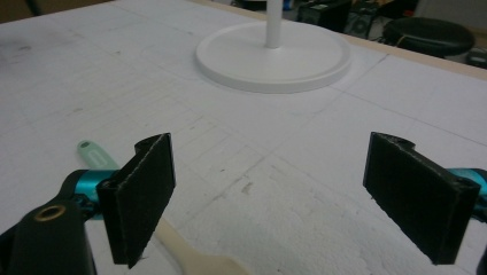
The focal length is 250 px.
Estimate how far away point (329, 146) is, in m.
0.207
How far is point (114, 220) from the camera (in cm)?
6.4
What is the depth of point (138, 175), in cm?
7.2
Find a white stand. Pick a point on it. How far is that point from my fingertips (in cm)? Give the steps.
Where the fingertips would meet: at (262, 151), depth ≈ 11.2 cm
White stand: at (294, 64), depth ≈ 29.6 cm
Forward = object depth − fingertip depth = 29.6 − 11.2 = 18.4 cm
Right of the fingertips ≈ 5.2 cm
Down from the fingertips ≈ -9.3 cm
Total distance = √(forward² + right² + down²) = √(18.4² + 5.2² + (-9.3)²) = 21.3 cm
